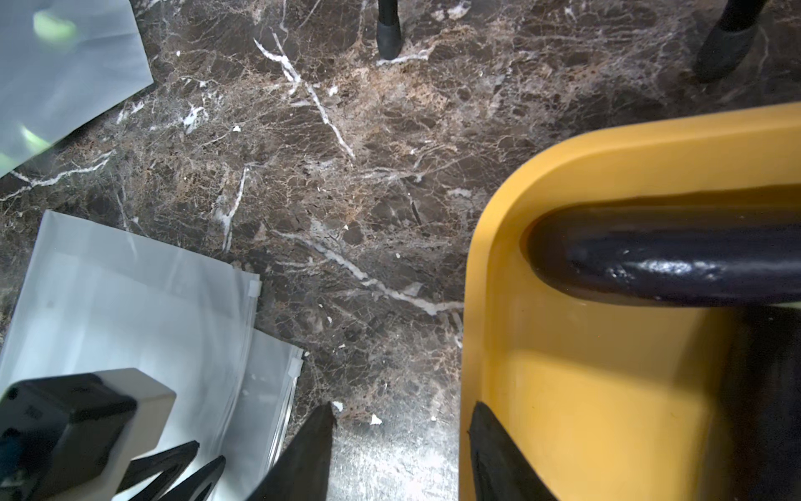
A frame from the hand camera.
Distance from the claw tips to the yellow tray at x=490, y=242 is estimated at seven centimetres.
